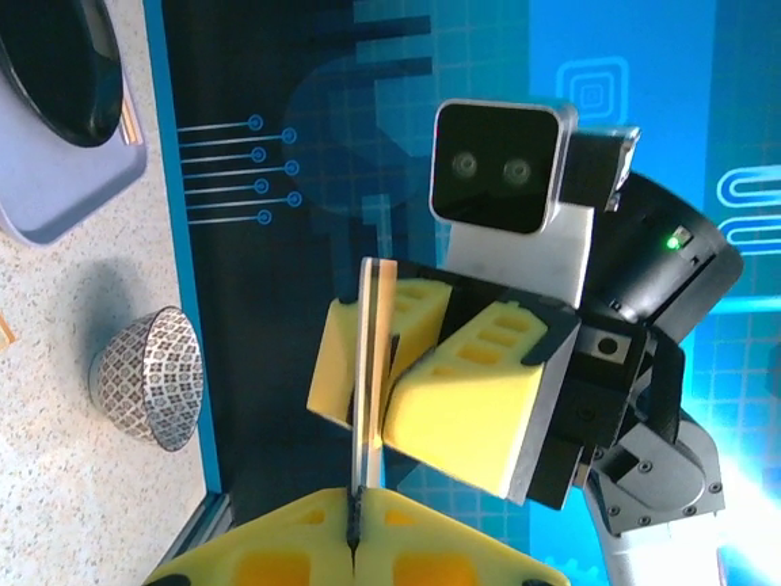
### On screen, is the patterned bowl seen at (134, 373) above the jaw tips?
yes

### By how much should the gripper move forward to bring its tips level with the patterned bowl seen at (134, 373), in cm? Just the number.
25.5

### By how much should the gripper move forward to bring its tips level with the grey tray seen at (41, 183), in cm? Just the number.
29.8

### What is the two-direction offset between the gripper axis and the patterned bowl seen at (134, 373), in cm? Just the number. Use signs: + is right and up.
[-16.0, -13.3]

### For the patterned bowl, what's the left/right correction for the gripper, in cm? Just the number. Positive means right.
-16.0

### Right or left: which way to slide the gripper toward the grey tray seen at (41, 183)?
left

